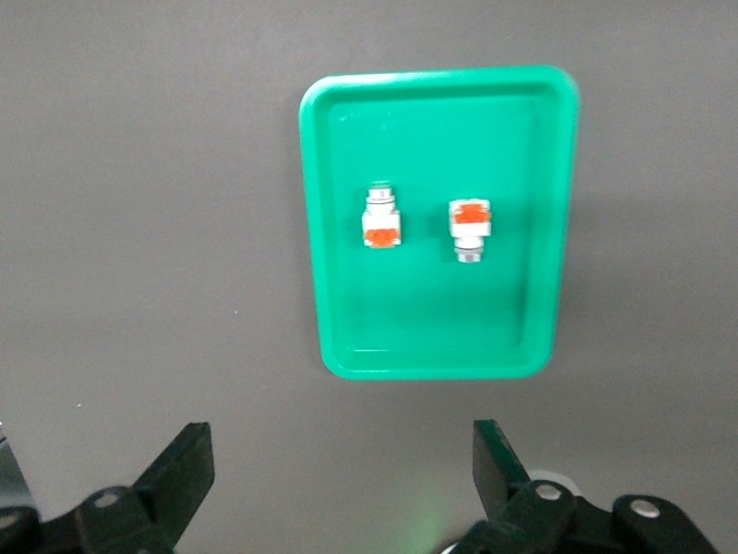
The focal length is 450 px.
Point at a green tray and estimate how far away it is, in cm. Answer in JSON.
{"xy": [406, 312], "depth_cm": 53.0}
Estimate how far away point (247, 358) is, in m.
0.56
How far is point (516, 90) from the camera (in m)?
0.43
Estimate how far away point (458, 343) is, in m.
0.54
